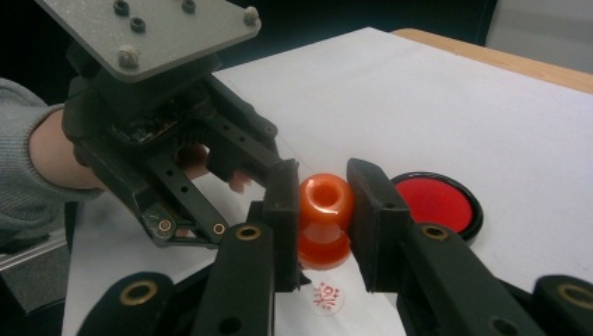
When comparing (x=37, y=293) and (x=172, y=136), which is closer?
(x=172, y=136)

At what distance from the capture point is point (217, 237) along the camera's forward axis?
0.132 m

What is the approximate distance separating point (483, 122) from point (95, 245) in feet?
1.189

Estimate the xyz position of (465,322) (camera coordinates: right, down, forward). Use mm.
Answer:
(25, 23, 45)

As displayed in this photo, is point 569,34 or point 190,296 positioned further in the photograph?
point 569,34

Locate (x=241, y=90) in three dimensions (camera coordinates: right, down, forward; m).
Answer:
(-0.075, -0.107, 0.420)

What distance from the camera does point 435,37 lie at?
0.544 metres

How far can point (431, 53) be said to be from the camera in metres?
0.444

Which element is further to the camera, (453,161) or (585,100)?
(585,100)

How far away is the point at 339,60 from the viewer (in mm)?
461

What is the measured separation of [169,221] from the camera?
0.415 feet

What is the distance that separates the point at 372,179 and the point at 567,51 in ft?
5.649

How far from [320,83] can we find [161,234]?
331 mm

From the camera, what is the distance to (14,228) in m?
0.196

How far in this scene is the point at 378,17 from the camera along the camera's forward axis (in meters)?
0.863

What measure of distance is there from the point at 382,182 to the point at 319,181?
0.017m

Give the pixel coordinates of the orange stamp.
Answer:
[325,219]

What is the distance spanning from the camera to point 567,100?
0.313 meters
